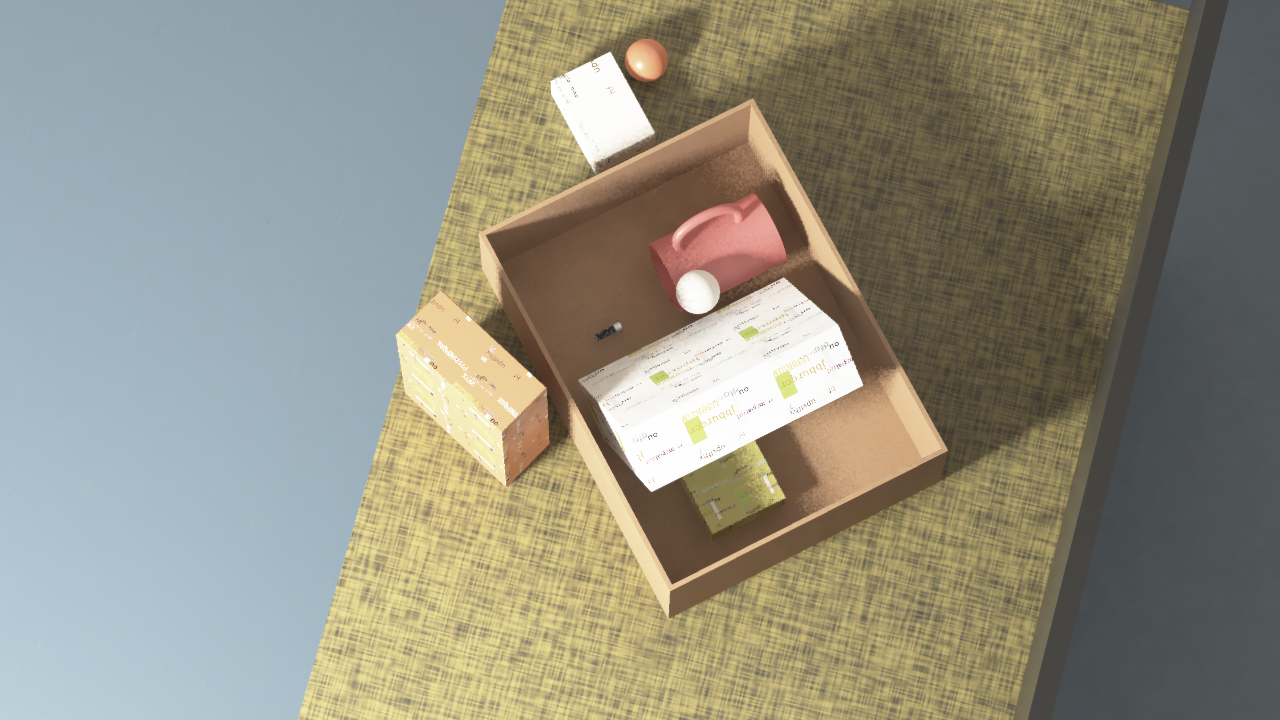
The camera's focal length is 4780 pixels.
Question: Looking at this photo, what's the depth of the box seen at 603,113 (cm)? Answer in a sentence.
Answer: The estimated depth of the box seen at 603,113 from the camera is 474 cm.

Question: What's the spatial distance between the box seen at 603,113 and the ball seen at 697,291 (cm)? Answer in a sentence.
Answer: The actual distance between the box seen at 603,113 and the ball seen at 697,291 is close to 23 cm.

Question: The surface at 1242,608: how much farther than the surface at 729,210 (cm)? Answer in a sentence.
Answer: Subtracting the depth of the surface at 729,210 from that of the surface at 1242,608 gives 80 cm.

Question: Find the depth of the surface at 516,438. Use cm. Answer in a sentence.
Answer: The z-distance from the camera to the surface at 516,438 is 455 cm.

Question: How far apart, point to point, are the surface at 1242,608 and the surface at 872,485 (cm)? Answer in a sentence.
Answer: The surface at 872,485 lies at a distance from the surface at 1242,608 of about 102 cm.

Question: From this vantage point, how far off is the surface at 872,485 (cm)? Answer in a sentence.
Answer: Seen from the camera, the surface at 872,485 lies at a depth of 456 cm.

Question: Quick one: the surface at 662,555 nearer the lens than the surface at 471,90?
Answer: yes

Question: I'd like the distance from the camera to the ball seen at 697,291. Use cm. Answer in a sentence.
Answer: The range from the camera to the ball seen at 697,291 is 462 cm.

